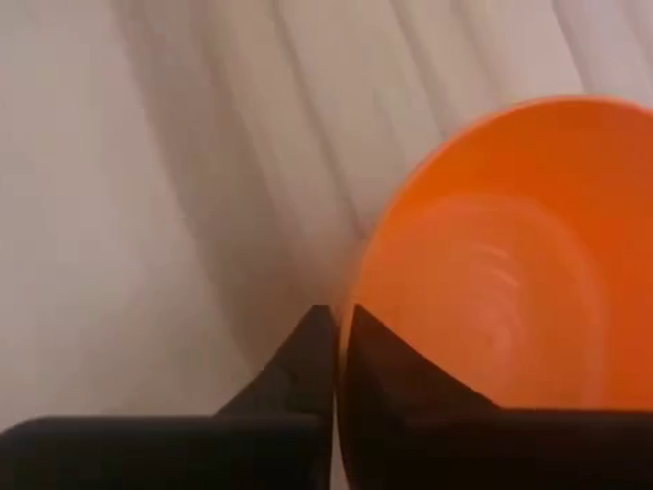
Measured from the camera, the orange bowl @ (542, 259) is 14 centimeters away.
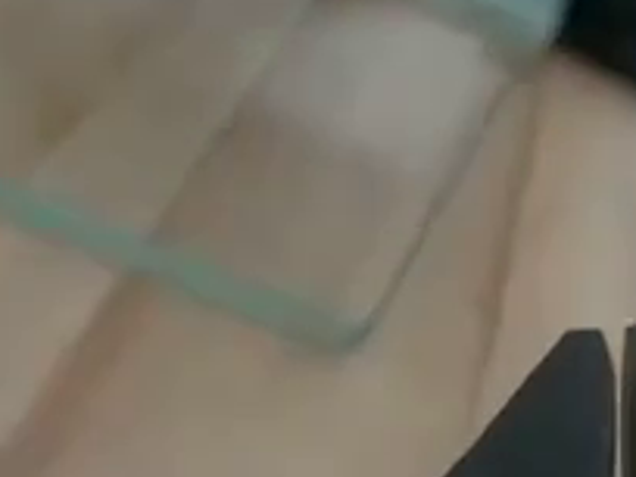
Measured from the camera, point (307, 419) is 36 centimeters away.
